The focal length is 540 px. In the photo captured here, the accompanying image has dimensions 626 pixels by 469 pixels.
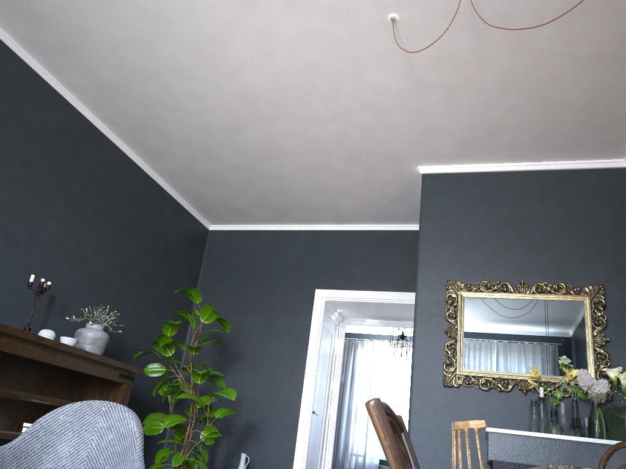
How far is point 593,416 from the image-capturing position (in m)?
3.16

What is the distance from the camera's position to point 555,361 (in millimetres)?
3599

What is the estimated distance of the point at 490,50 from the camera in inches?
123

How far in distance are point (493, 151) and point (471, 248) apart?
2.49ft

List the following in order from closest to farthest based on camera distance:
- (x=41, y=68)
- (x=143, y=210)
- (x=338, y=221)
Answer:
(x=41, y=68)
(x=143, y=210)
(x=338, y=221)

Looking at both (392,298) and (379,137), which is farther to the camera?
(392,298)

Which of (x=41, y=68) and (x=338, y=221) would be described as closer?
(x=41, y=68)

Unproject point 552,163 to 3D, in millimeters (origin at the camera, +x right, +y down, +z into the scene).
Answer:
(1822, -603, 4126)

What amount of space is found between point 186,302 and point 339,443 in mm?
4904

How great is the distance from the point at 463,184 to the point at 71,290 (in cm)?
315

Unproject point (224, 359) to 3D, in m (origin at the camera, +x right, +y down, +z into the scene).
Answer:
(-0.90, 1.18, 5.52)

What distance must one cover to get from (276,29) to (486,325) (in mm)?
2415

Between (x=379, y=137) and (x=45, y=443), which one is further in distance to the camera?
(x=379, y=137)

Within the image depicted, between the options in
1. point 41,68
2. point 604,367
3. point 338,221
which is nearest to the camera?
point 604,367

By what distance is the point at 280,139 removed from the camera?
4.31 metres

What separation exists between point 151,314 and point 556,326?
11.4ft

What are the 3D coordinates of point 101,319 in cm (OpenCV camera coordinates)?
(-174, 63, 444)

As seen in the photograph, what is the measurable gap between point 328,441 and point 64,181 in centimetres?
372

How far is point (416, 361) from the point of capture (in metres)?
3.87

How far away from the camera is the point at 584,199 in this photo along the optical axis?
3983 millimetres

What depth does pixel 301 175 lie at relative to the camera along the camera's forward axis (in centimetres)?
482

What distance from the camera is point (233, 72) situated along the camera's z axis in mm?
3611

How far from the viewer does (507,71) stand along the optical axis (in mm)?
3282
